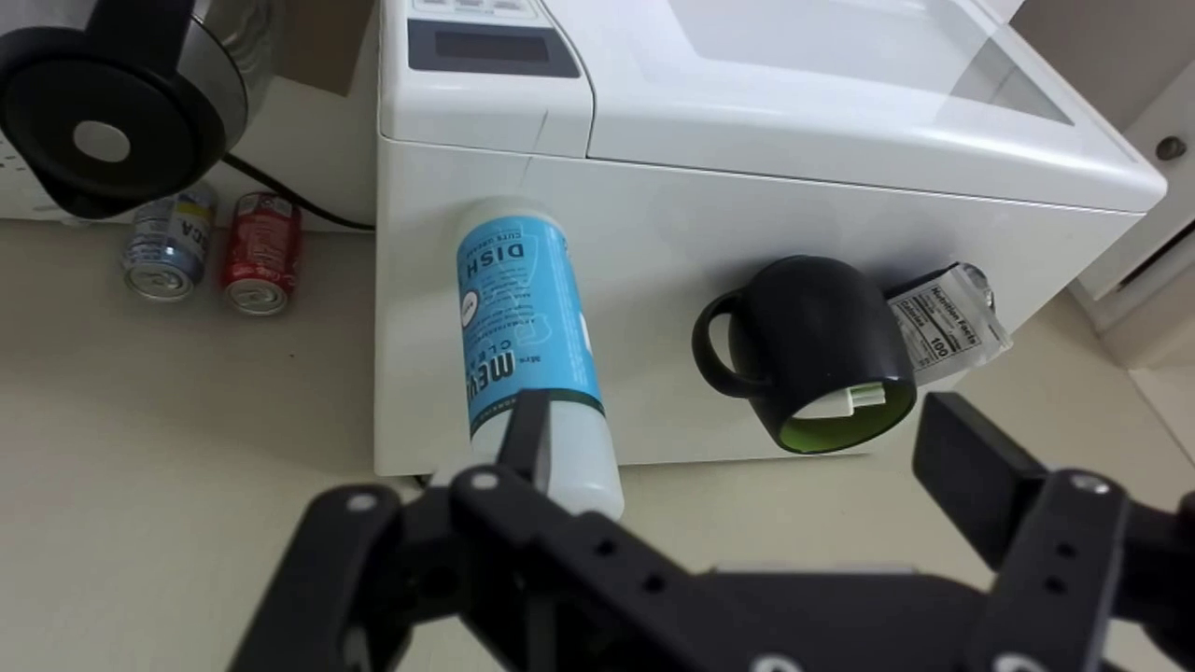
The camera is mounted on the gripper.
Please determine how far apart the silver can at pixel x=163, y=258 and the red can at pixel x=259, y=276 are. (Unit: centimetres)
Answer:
7.6 centimetres.
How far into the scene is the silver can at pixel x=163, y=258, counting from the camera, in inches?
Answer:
23.8 inches.
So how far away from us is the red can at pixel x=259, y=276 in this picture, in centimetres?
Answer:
63.6 centimetres.
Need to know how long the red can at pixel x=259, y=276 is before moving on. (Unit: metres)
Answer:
0.126 metres.
